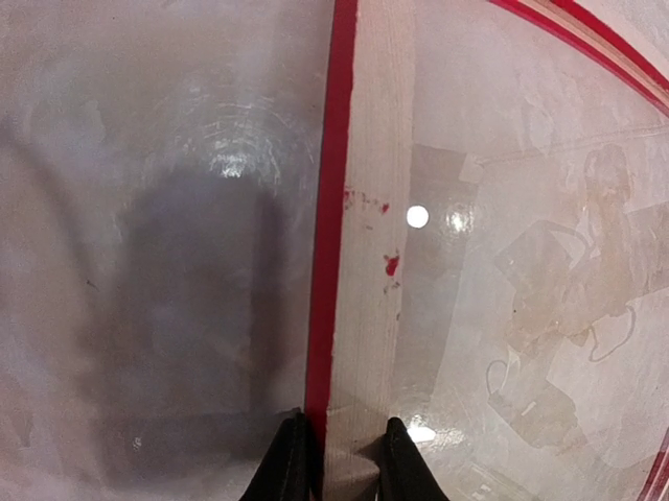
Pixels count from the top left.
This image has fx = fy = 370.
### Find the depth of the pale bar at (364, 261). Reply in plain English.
It's roughly 83 mm from the lens.

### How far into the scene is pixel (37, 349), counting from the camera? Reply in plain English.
Its depth is about 72 mm.

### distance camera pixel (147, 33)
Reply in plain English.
Its depth is about 75 mm.

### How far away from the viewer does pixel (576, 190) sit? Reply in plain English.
Close to 123 mm.

